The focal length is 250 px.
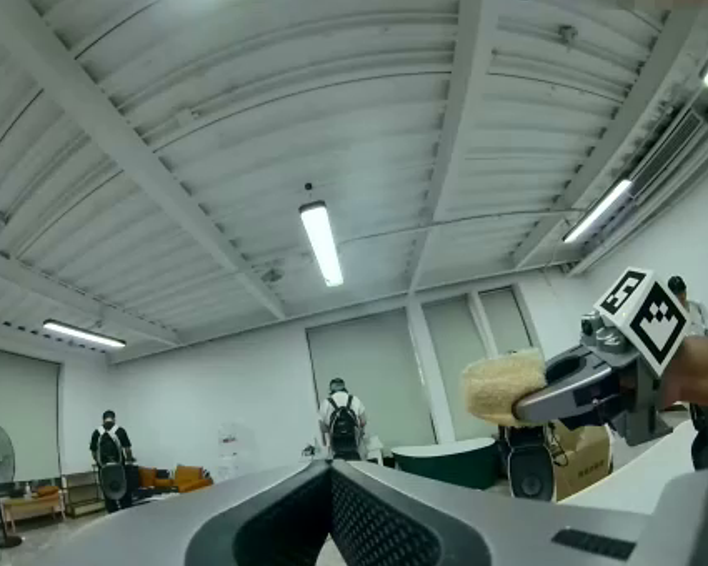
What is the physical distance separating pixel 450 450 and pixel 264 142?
11.503 ft

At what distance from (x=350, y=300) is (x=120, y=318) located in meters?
3.258

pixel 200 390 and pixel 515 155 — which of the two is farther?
pixel 200 390

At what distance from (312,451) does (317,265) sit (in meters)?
2.329

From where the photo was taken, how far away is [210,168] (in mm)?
1571

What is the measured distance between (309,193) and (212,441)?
145.53 inches

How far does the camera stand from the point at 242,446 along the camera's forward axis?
2.848 meters

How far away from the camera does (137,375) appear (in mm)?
3428

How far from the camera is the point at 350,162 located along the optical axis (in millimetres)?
1888

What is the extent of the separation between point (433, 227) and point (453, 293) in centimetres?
193.7

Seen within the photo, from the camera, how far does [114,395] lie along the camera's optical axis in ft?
10.585

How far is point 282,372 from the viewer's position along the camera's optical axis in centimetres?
349.3

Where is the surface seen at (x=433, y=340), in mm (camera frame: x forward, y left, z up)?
(3765, -1246, -855)

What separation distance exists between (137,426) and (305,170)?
4.887m

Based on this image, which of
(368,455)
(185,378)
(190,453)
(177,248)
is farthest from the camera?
(185,378)

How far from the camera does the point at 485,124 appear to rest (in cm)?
179.0

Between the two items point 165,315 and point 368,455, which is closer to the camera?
point 368,455

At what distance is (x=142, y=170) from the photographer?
118.5 cm

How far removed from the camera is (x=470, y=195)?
2.523 meters

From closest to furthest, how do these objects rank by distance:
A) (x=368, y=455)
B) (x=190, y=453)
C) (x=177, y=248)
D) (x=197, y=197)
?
(x=197, y=197)
(x=177, y=248)
(x=368, y=455)
(x=190, y=453)

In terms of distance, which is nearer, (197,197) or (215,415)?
(197,197)

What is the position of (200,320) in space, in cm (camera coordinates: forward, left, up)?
(345.9, 237.4, -51.3)

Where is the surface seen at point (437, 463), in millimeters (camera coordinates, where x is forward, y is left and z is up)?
(2335, -1002, -1982)
